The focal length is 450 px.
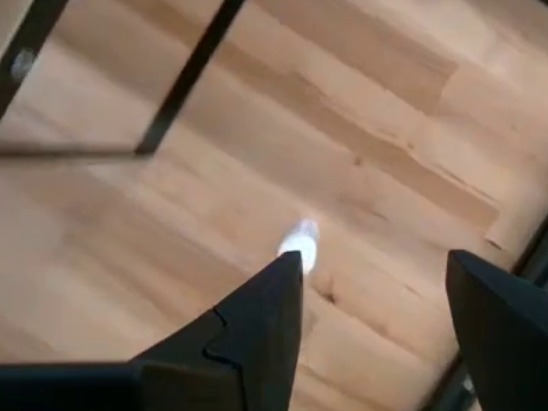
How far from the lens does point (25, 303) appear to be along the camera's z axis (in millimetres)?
320

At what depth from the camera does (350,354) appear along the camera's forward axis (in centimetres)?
29.7

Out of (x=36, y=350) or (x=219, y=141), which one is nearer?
(x=219, y=141)

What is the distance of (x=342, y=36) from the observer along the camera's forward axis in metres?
0.277

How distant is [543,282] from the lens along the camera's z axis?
25.9 cm

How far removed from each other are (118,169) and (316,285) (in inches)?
5.81

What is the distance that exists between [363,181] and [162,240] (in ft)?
0.443

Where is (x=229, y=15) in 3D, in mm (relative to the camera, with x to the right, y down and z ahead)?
(-27, -119, 285)

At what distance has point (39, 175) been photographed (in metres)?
0.310

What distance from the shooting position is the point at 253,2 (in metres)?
0.282

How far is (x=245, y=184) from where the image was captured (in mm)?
294

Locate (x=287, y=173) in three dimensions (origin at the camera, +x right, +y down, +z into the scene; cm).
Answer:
(0.9, -2.1, 29.0)

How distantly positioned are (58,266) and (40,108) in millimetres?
102

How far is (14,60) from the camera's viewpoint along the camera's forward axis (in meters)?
0.305

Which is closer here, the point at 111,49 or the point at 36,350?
the point at 111,49

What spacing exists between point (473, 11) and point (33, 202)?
30.7 centimetres

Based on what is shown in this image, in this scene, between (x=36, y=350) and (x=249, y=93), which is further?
(x=36, y=350)
